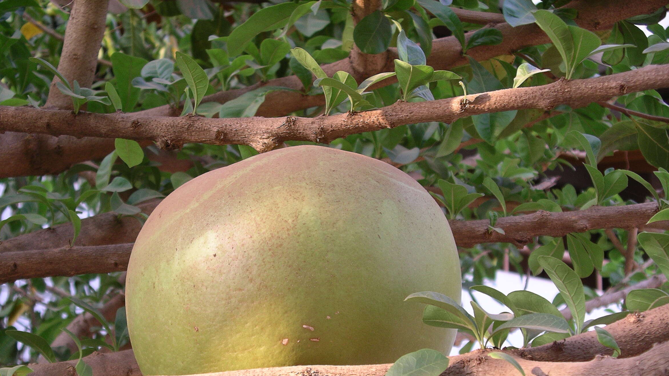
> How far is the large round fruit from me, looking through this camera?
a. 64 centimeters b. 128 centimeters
a. 64 centimeters
